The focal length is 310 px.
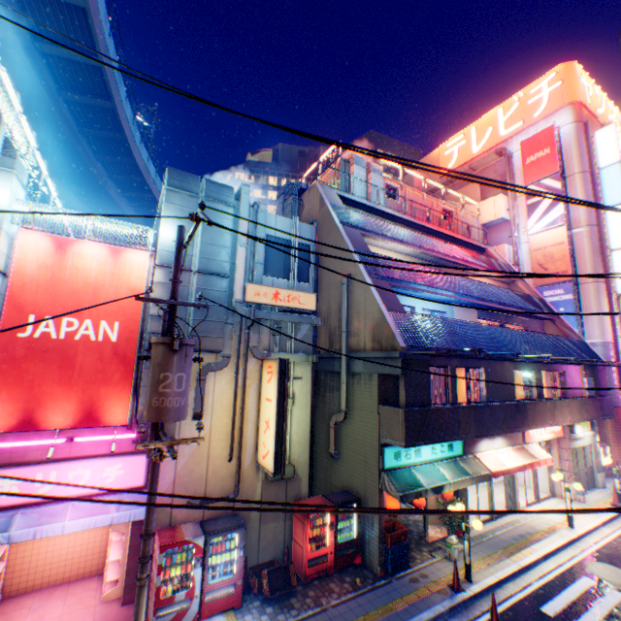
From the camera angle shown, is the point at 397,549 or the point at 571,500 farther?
the point at 571,500

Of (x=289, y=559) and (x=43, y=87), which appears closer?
(x=289, y=559)

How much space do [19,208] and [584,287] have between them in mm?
32456

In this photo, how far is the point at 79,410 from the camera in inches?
316

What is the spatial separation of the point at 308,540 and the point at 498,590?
20.7 ft

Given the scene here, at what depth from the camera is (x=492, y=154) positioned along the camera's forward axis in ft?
94.6

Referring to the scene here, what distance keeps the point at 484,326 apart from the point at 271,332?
1043cm

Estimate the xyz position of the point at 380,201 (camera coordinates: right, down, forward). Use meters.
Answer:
(4.51, -7.00, 19.91)

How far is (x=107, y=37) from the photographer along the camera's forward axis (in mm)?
18906

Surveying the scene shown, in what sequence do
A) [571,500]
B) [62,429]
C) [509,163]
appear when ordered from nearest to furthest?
1. [62,429]
2. [571,500]
3. [509,163]

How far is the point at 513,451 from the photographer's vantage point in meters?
14.6

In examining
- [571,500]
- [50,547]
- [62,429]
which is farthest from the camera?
[571,500]

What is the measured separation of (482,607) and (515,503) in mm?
7500

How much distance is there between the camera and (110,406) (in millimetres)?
8375

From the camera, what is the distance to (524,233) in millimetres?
27719

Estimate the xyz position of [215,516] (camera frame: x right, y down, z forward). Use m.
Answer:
(-2.89, 6.30, 9.49)

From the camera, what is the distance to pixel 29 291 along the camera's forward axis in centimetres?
785

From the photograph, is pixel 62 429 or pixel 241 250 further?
pixel 241 250

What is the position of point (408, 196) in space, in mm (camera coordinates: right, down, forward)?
(7160, -8371, 22797)

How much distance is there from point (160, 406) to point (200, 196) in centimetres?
703

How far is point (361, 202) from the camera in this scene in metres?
19.0

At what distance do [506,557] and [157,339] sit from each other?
564 inches

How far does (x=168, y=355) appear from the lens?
6.01 metres
